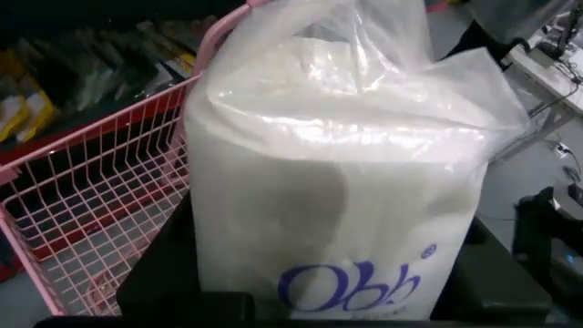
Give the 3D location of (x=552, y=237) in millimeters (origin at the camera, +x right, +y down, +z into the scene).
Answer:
(1386, 382, 1541)

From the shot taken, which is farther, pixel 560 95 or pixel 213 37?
pixel 560 95

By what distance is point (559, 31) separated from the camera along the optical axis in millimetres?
1317

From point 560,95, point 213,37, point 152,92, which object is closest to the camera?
point 213,37

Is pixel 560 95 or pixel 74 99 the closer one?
pixel 74 99

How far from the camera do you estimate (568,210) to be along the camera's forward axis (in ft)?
5.416

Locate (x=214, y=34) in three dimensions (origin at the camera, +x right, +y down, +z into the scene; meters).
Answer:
(-0.143, -0.248, 0.560)

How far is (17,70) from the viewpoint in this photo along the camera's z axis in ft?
2.200

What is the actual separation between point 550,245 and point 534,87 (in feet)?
2.719

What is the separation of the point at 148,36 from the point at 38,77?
315 mm

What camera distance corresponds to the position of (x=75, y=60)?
739mm

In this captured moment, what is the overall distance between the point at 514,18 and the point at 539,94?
0.347 metres

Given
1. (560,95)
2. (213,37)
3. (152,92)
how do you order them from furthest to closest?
(560,95) → (152,92) → (213,37)

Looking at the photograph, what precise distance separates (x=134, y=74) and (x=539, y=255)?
76.90 inches

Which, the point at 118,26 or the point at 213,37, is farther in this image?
the point at 118,26

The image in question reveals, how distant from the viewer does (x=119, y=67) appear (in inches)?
30.31

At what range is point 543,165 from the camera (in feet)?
7.285

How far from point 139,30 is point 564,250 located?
2.129 meters

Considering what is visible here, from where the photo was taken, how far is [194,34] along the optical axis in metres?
0.957

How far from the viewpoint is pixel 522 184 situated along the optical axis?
2015mm

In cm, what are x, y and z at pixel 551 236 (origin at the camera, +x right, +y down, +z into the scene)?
(139.6, 38.2, 155.8)

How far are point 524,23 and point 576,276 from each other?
1.206 metres

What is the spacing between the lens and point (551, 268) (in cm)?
139.1
